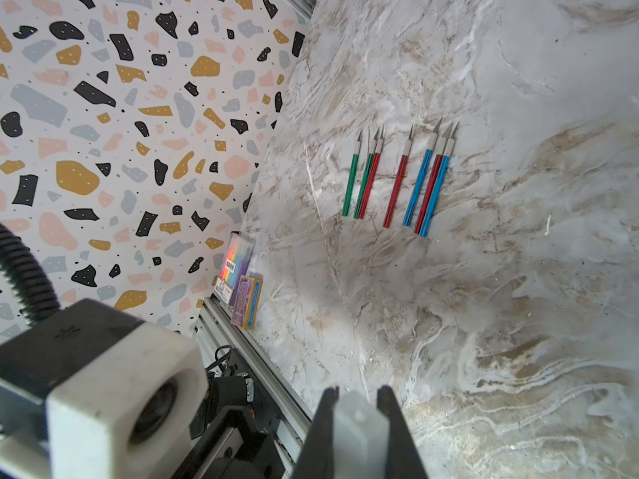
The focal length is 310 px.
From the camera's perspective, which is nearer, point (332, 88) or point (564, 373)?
point (564, 373)

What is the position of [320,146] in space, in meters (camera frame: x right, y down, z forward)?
(0.005, -0.162, 0.570)

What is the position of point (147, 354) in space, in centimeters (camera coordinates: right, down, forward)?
(-4.6, 2.9, 9.3)

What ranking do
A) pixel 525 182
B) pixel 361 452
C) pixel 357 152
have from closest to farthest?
pixel 361 452 → pixel 525 182 → pixel 357 152

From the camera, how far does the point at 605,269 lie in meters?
0.22

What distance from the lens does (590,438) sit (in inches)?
8.17

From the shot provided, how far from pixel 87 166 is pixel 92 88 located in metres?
0.13

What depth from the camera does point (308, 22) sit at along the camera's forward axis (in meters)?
0.78

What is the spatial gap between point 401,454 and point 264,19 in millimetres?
860

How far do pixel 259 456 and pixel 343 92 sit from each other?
20.69 inches

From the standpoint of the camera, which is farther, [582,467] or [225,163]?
[225,163]

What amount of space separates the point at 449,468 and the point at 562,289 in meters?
0.19

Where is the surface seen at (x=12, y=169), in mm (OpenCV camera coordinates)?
(-517, -114, 596)

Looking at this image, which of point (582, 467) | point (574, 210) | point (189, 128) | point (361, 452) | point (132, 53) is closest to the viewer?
point (361, 452)

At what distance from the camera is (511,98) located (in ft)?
1.00

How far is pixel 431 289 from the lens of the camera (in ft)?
1.09

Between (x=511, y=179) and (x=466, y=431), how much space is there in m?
0.23

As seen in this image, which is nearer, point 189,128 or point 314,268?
point 314,268

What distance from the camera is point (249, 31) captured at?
0.72 m

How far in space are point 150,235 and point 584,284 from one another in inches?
30.17

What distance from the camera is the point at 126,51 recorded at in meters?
0.63

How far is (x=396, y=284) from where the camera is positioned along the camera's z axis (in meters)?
0.37

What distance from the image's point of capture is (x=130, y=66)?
25.07 inches
